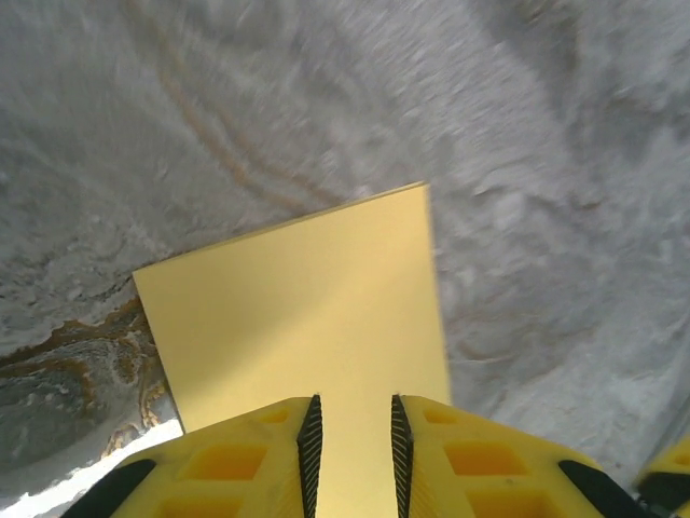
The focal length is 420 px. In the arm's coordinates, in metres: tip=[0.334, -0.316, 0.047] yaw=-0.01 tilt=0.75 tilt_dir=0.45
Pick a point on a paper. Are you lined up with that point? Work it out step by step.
Paper: pixel (303, 325)
Spot straight below the gripper: (279, 371)
Offset right in the image ≈ 0.008 m
Offset up in the image ≈ 0.012 m
Image right, in the arm's axes = (cos(yaw), sin(yaw)) = (cos(-0.01), sin(-0.01)) = (1.000, -0.010)
Image up, in the arm's axes = (-sin(yaw), cos(yaw)) = (0.010, 1.000)
Move = offset right * image right + offset up * image up = 0.008 * (1.000, -0.010) + 0.012 * (0.010, 1.000) = (0.008, 0.012) m
Target = tip + move = (0.334, -0.316) + (0.008, 0.012) = (0.342, -0.304) m
Distance to move = sqrt(0.008^2 + 0.012^2) = 0.014 m
Lined up (within 0.02 m)? 0.014 < 0.02, so yes
